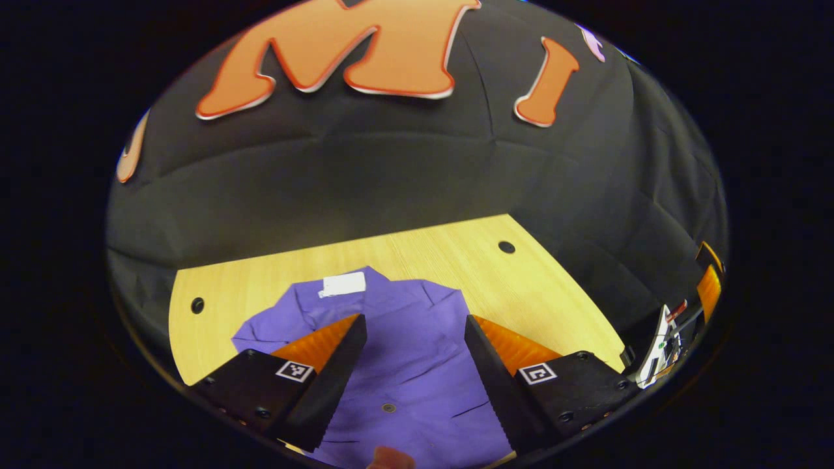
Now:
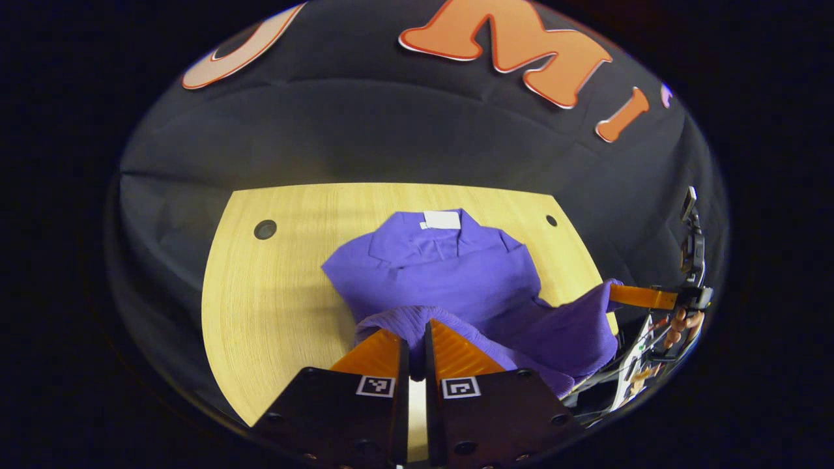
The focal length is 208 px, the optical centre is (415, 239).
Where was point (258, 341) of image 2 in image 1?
hidden
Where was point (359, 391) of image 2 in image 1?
on the gripper
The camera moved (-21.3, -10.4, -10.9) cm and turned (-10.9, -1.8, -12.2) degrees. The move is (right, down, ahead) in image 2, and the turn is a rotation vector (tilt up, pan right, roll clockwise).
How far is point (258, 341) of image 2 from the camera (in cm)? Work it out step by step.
In image 1: hidden, so can't triangulate
Depth by eye ≈ 24.8 cm
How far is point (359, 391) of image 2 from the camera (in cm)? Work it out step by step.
In image 1: it moves with the camera, so can't triangulate
Depth by eye ≈ 5.7 cm
